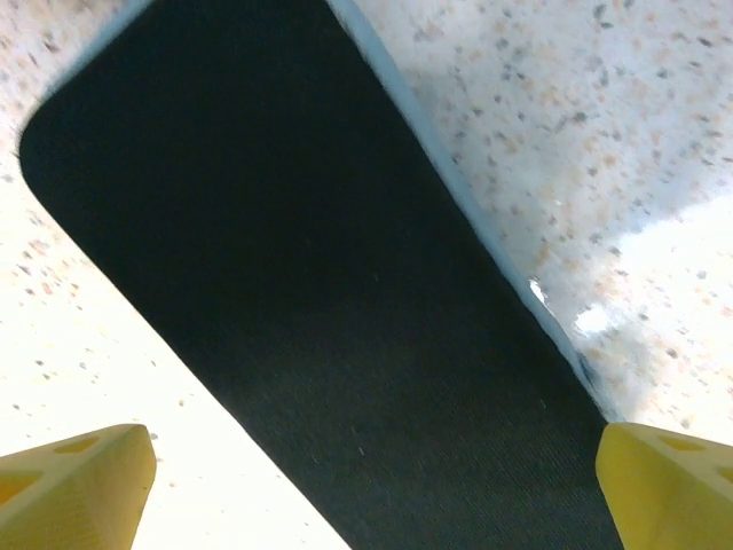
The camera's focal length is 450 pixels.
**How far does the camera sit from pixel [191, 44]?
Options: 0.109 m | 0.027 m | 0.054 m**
0.109 m

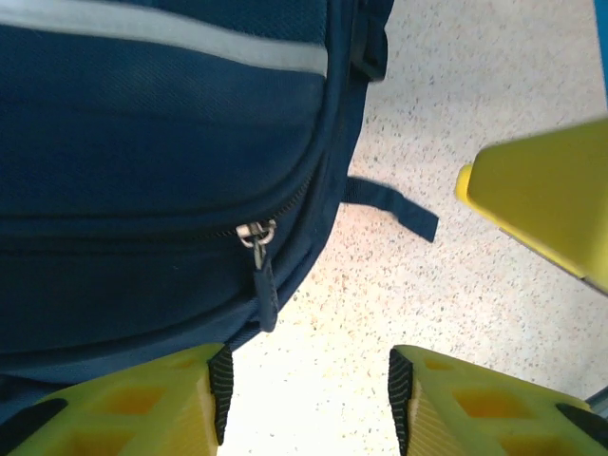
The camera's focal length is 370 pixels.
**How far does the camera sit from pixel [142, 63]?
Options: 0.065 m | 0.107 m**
0.107 m

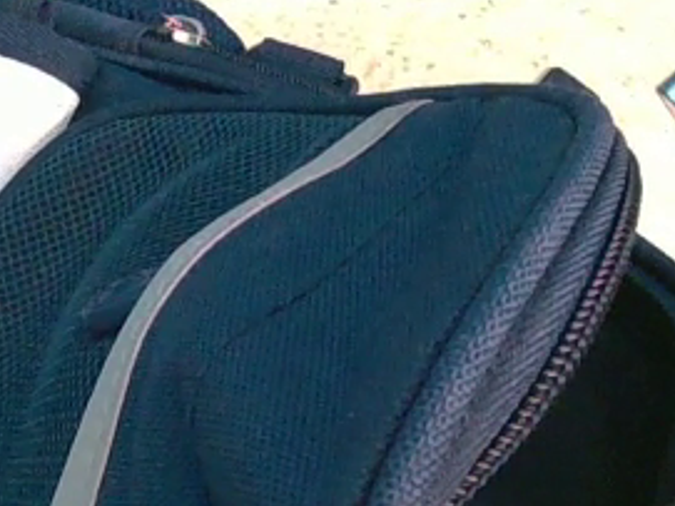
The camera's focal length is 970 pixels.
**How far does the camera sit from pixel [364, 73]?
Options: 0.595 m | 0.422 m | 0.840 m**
0.422 m

